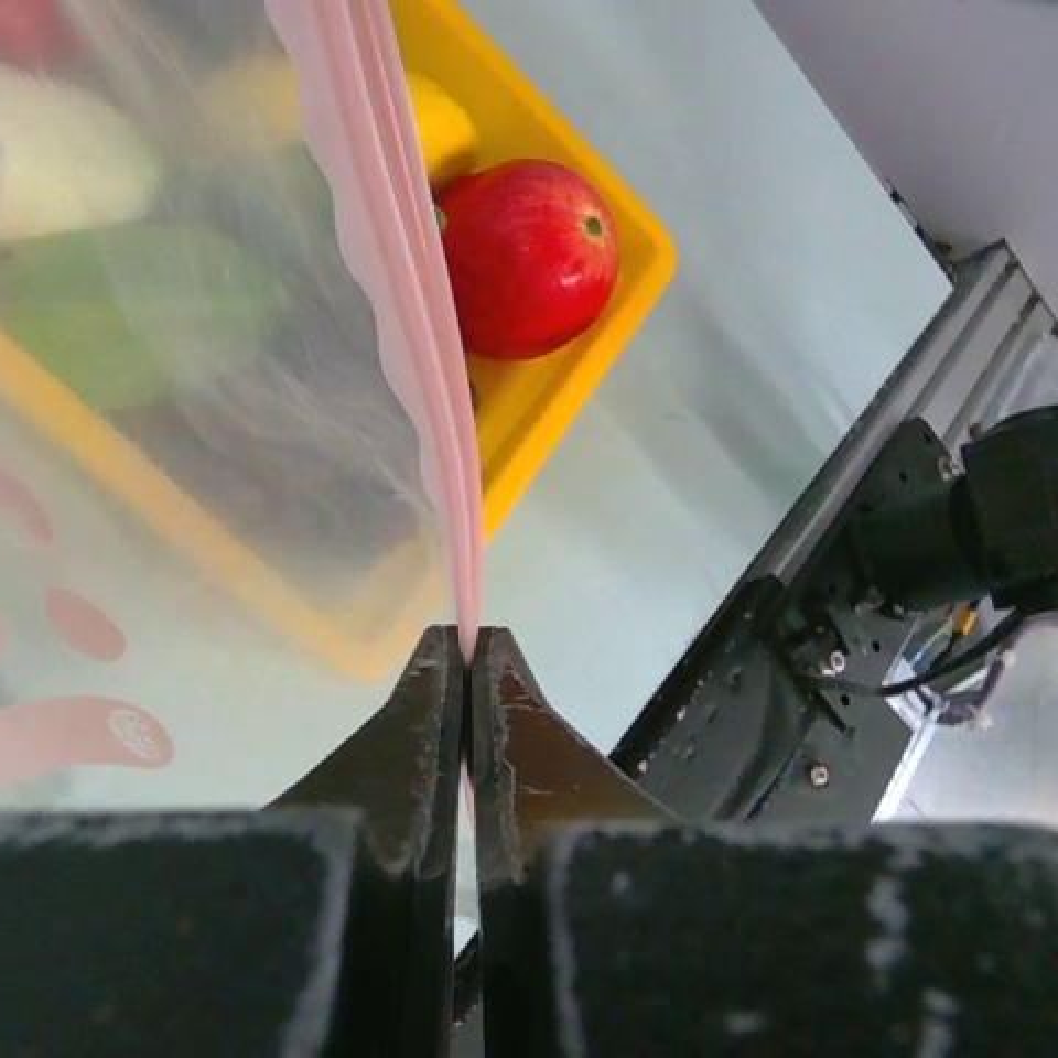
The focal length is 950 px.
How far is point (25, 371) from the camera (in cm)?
31.6
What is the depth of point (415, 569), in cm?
36.8
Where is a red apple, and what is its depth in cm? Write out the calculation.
Location: (532, 243)
Edge pixels: (512, 161), (552, 348)
Size in pixels = sqrt((552 - 512)^2 + (348 - 161)^2) = 191 px
Actual size: about 7.3 cm
Distance = focal length * actual size / size in pixels = 950 * 7.3 / 191 = 36.3 cm
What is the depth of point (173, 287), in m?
0.342
